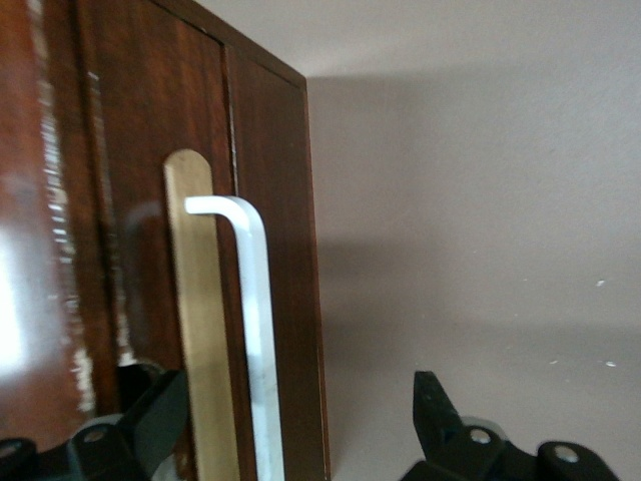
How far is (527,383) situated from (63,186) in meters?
0.300

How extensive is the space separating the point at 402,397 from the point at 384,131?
0.209 m

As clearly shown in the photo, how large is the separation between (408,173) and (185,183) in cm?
17.1

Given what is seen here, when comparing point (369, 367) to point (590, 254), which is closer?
point (590, 254)

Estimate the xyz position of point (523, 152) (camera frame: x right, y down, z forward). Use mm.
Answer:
(134, -62, 258)

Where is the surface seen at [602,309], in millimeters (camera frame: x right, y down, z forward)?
(184, 42, 253)

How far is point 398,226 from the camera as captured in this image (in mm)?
295

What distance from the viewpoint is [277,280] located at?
0.830 feet

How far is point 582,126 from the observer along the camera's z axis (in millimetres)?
244

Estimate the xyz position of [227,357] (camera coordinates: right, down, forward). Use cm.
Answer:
(-4.7, 5.5, 19.1)

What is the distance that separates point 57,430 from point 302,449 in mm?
193

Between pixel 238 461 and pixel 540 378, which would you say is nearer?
pixel 238 461

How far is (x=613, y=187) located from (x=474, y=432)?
0.215m

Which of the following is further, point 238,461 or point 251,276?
point 238,461

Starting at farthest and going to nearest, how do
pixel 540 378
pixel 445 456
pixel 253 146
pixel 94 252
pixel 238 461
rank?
1. pixel 540 378
2. pixel 253 146
3. pixel 238 461
4. pixel 94 252
5. pixel 445 456

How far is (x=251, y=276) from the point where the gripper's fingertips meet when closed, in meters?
0.053

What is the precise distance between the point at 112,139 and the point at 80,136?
0.013 m

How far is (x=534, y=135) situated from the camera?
255 millimetres

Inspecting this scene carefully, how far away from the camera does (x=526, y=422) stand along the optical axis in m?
0.280

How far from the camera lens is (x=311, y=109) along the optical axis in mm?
307

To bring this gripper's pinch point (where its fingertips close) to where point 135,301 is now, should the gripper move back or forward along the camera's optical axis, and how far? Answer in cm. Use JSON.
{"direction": "back", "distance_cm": 2.0}

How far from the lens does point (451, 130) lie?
0.273 meters

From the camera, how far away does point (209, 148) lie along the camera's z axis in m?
0.190

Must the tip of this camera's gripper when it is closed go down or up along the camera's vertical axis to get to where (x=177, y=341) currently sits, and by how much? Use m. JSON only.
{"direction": "up", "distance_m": 0.021}

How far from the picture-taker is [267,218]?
243 millimetres

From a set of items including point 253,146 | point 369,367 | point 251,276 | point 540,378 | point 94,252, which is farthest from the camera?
point 369,367

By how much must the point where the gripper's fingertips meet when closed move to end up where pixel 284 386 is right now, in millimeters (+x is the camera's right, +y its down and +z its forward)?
(-16, 32, 94)
